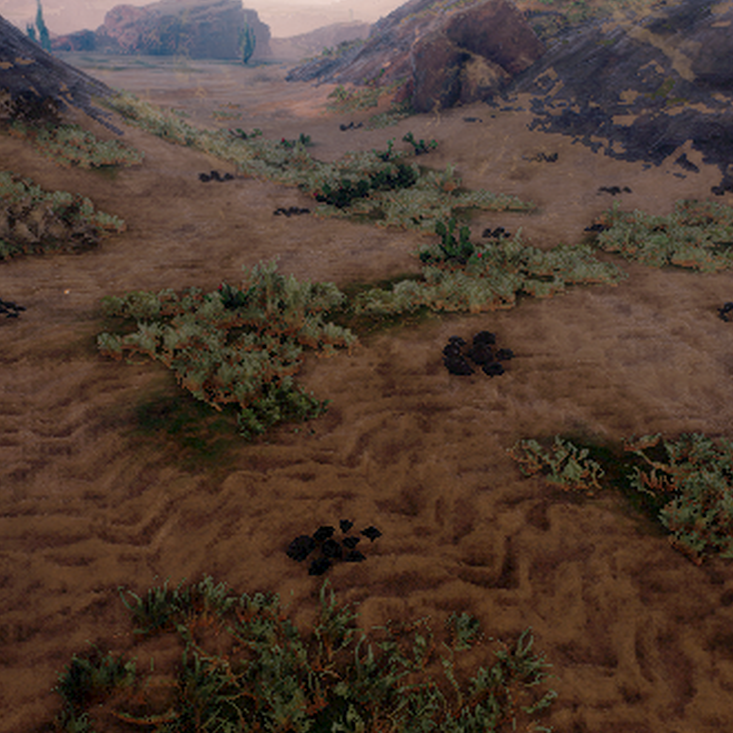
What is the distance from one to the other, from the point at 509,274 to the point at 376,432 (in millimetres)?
3796

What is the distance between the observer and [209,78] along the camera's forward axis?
37310 mm

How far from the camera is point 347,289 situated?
7.85 metres

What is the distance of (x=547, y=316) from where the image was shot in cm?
733

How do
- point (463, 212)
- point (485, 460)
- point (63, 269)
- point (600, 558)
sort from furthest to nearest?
point (463, 212) > point (63, 269) > point (485, 460) > point (600, 558)

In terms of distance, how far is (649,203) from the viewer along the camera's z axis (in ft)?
39.3

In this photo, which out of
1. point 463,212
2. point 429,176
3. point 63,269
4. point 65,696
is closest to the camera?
point 65,696

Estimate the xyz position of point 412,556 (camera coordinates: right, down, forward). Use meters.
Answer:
(0.25, 1.03, 3.77)

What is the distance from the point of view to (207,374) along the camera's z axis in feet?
18.3

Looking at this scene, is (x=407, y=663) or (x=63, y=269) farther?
(x=63, y=269)

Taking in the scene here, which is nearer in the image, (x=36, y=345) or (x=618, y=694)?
(x=618, y=694)

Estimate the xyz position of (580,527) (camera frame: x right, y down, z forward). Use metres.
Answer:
(1.26, 0.96, 4.10)

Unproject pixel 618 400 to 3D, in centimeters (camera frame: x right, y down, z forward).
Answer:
(201, 29, 561)

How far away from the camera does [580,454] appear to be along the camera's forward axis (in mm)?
4789

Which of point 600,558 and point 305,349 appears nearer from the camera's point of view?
point 600,558

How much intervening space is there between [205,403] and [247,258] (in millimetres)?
3863

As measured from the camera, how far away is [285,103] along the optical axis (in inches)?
1024

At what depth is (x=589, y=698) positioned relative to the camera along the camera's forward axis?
296 cm

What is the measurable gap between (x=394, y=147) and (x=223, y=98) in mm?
14038

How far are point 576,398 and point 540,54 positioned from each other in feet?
56.5

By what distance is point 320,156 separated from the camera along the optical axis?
16.4 m

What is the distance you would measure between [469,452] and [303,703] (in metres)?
2.33

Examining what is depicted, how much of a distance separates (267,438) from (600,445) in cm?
234
